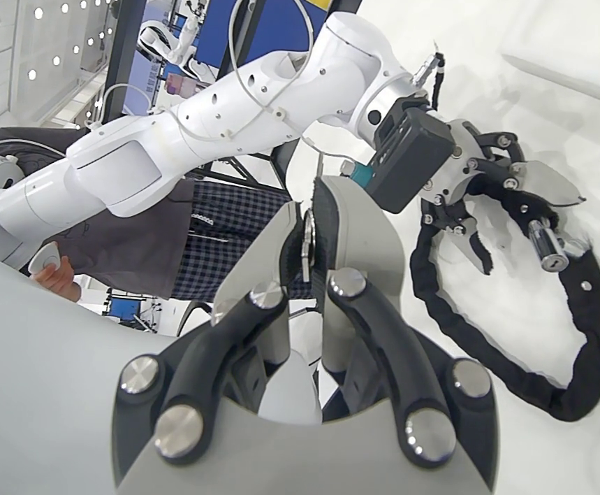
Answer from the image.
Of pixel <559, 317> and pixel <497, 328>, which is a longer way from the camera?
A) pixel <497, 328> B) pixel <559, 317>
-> A
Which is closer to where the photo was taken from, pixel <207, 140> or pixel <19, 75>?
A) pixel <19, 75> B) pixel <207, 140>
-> B
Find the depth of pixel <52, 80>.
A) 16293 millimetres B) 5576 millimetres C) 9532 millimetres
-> B
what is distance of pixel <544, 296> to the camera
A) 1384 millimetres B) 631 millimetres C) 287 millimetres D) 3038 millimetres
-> C
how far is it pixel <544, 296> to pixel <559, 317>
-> 21 millimetres
